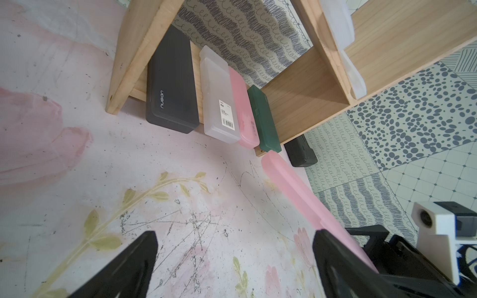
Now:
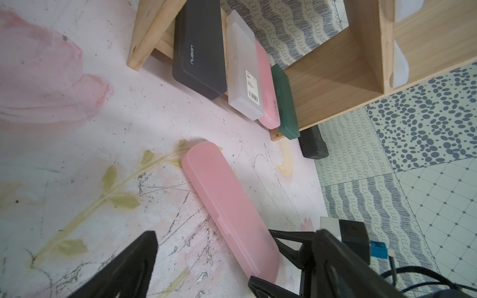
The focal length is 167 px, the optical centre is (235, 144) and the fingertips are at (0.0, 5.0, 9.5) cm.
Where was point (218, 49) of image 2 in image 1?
[189, 87]
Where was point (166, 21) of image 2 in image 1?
[136, 74]
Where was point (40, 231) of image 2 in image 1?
[24, 285]
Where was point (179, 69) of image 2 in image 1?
[150, 114]
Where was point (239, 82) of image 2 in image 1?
[212, 113]
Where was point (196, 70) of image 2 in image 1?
[166, 112]
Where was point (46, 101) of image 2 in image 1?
[28, 160]
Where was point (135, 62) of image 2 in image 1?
[112, 109]
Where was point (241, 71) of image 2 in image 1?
[214, 102]
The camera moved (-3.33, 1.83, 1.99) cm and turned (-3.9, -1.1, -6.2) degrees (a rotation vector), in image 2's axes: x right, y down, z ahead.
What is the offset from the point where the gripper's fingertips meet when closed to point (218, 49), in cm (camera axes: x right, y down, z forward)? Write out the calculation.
In image 1: (189, 87)
Lens distortion: small, but non-square pixels can throw off triangulation
Depth ≈ 24.3 cm
Right of the camera ≈ -2.4 cm
Down from the camera ≈ -13.0 cm
Offset = (right, down, depth) - fingertips = (-2.4, -13.0, 24.3) - (0.0, 5.0, 9.5) = (-2.4, -18.0, 14.8) cm
Would closing now pinch that exact spot? no
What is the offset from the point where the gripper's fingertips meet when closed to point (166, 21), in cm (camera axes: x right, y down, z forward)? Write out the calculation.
In image 1: (136, 74)
Lens distortion: small, but non-square pixels can throw off triangulation
Depth ≈ 18.1 cm
Right of the camera ≈ -7.4 cm
Down from the camera ≈ -12.5 cm
Offset = (right, down, depth) - fingertips = (-7.4, -12.5, 18.1) - (0.0, 5.0, 9.5) = (-7.4, -17.5, 8.6) cm
Would closing now pinch that exact spot? no
